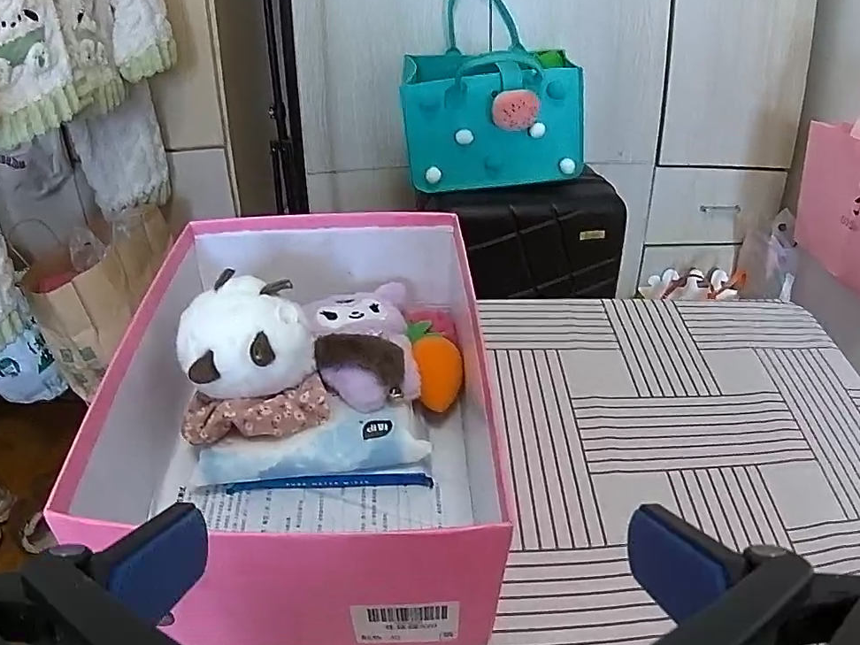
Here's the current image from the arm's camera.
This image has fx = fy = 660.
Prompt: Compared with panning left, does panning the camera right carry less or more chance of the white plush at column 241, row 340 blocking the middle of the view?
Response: less

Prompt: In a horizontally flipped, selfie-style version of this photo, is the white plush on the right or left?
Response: right

